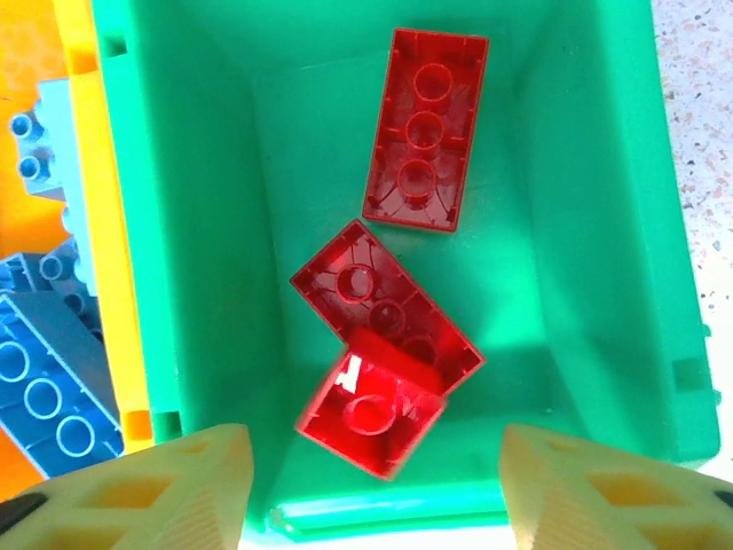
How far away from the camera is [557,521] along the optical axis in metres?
0.067

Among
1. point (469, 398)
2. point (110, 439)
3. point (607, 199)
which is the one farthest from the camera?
point (469, 398)

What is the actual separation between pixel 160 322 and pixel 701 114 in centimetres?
19.0

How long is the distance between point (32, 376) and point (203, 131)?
9.6 cm

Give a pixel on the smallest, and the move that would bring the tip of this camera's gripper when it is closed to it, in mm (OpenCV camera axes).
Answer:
(369, 413), offset (-1, 7, 47)

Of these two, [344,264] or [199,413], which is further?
[344,264]

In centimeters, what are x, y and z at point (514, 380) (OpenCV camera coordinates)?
(5.5, 3.8, 16.7)

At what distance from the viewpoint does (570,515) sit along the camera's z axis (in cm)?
6.2

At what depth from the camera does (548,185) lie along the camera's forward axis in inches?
5.47

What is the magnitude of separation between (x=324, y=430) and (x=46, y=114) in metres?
0.124

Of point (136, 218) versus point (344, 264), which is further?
point (344, 264)

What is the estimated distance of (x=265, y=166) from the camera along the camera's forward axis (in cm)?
17.5

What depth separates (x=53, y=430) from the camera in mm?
142

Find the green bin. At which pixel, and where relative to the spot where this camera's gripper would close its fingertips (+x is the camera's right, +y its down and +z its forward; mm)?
(596,229), offset (54, -47, 16)

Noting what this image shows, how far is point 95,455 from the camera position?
13.9 centimetres

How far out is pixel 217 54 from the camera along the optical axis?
5.71 inches

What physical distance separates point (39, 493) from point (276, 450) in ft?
0.291

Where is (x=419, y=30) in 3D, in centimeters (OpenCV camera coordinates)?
(1.8, -8.6, 15.3)

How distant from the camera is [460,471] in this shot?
0.135 metres
